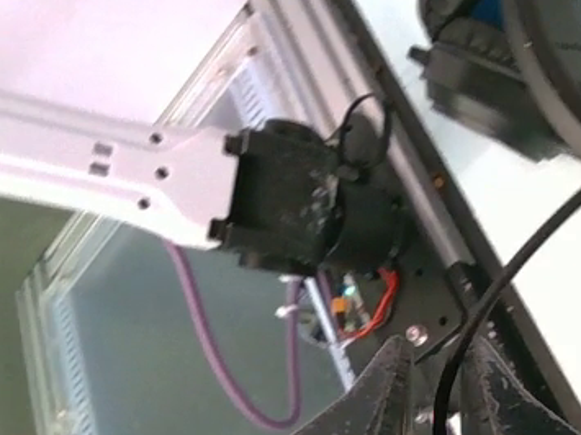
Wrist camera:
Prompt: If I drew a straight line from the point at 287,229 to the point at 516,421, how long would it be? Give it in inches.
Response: 12.9 in

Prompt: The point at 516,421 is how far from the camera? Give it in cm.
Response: 9.0 cm

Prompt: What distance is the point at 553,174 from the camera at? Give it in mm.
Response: 416 mm

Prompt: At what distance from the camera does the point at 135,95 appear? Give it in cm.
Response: 76.6 cm

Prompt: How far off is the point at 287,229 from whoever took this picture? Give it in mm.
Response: 416 mm

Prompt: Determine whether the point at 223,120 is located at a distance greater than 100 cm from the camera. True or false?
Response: false

